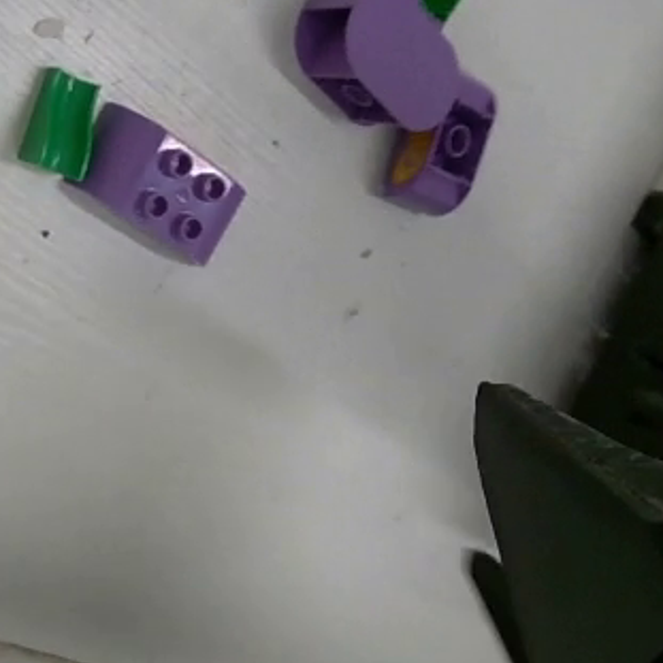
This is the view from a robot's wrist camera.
Query: distance camera the green lego at pixel (x=60, y=133)
Round it. Say it as you would aloud.
Result: Twenty-six centimetres
Query: To pick up the green lego at pixel (x=60, y=133), how wide is it across? Round it. Say it as you would aloud.
Result: Two centimetres
Query: The green lego at pixel (x=60, y=133) length? Round it. Say it as you would aloud.
Result: Three centimetres
Query: Which is further off, the purple lego at pixel (x=372, y=47) or the small purple brick at pixel (x=433, y=165)?
Result: The small purple brick
